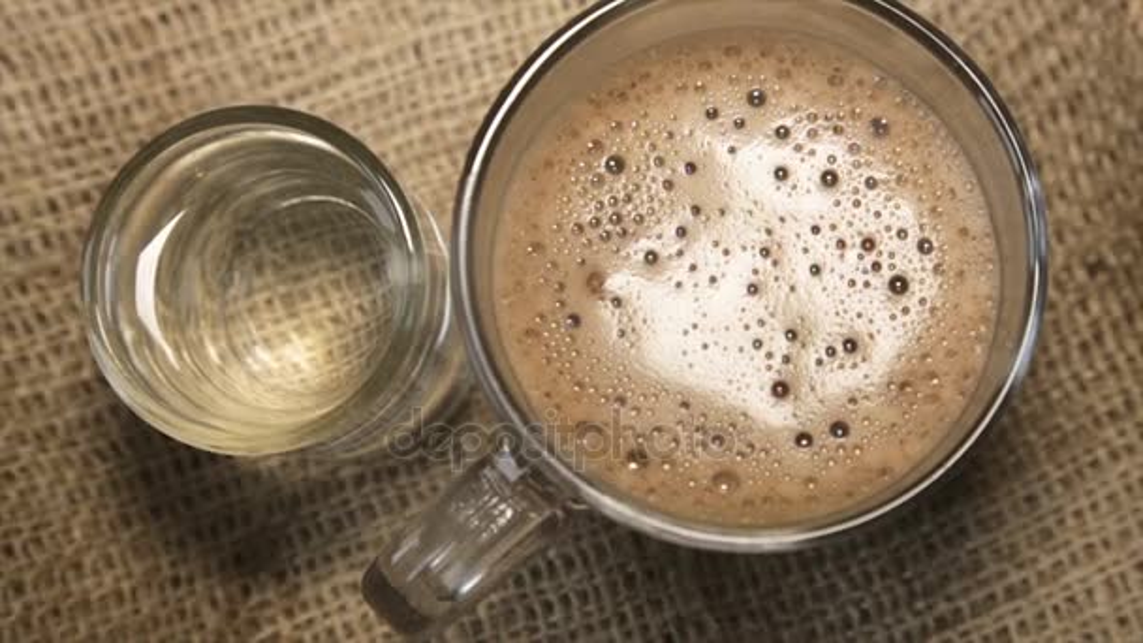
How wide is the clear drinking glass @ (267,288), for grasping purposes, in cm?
It measures about 5.1 centimeters.

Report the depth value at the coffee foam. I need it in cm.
Maybe 28.1 centimeters.

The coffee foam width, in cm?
6.7 centimeters or so.

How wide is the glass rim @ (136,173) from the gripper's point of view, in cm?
Something like 4.9 centimeters.

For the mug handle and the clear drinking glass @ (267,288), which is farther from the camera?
The clear drinking glass, it's more distant.

